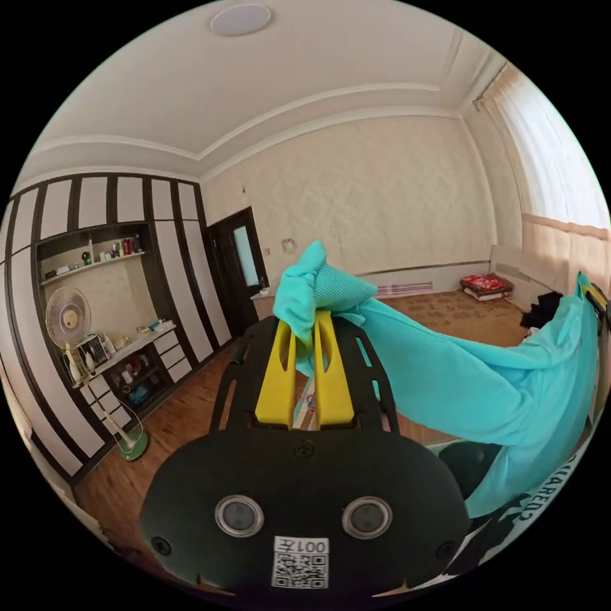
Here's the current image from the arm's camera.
**Estimate, in the real 3D scene, the distance from the spot at (361, 197) to the spot at (260, 461). [meters]**
Approx. 2.44 m

**How far are the spot at (212, 247) and the spot at (277, 232) from each other in meters?**
Approx. 1.32 m

**How distant is the spot at (181, 186) from the spot at (227, 179) in meters?**
Approx. 0.80 m

**i need the depth for the spot at (227, 179)
[meters]**
Approx. 2.30 m

**is the spot at (181, 186) nearer to camera compared to the spot at (260, 461)**
No

**Is the separation between the spot at (277, 232) and the camera under 2 m?**
No

**What is the depth value of the spot at (163, 299) in meters?**
Approx. 2.07 m

**Let me know the depth of the spot at (212, 247). [meters]**
Approx. 2.79 m

